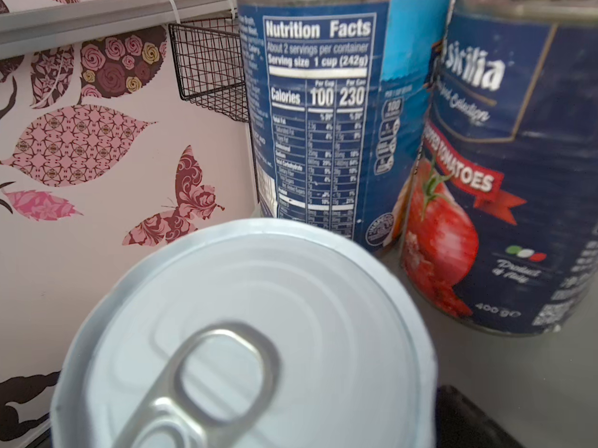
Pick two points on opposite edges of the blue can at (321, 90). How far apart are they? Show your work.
Actual size ≈ 7.3 cm
Edge pixels: (245, 74), (424, 113)
Apparent size = √((424 − 245)² + (113 − 74)²) = 183 px
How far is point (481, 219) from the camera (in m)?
0.109
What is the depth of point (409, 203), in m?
0.161
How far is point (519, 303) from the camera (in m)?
0.117
